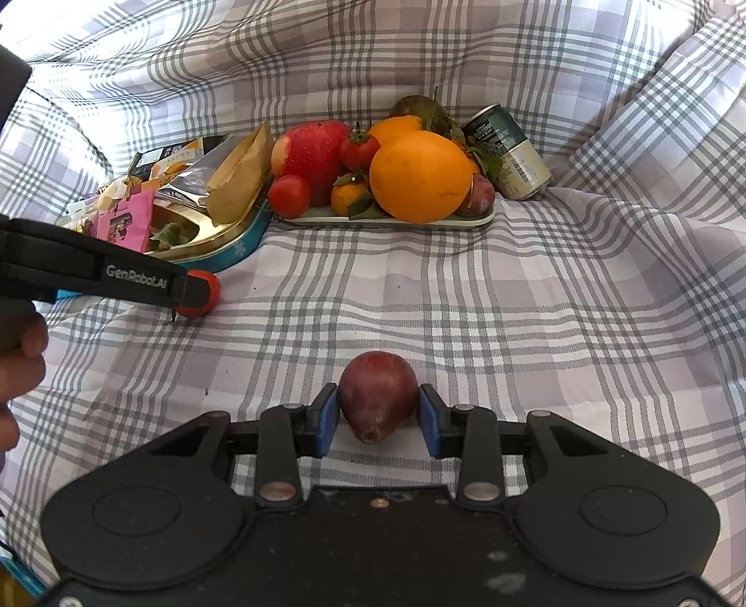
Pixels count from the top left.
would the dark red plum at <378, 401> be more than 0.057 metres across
nope
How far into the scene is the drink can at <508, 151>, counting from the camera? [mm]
Around 299 millimetres.
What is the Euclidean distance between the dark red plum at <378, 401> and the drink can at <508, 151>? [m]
That's roughly 0.283 metres.
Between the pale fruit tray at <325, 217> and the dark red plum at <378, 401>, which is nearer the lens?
Going with the dark red plum.
